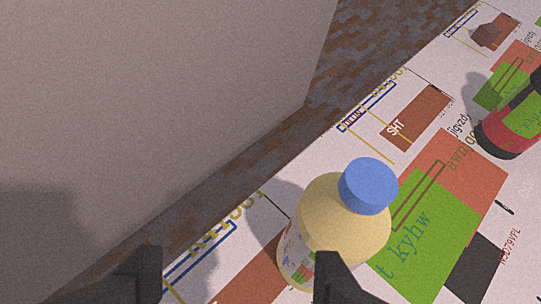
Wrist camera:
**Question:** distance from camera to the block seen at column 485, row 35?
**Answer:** 50.8 cm

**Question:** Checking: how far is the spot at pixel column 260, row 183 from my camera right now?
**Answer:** 115.7 cm

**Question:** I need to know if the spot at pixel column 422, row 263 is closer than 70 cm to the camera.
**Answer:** yes

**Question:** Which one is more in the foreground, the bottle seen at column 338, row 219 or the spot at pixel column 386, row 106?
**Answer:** the bottle seen at column 338, row 219

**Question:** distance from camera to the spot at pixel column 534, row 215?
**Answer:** 35.3 cm

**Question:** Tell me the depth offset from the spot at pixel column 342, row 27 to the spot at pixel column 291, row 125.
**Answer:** -43.2 cm

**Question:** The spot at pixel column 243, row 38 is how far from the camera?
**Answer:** 77.4 cm

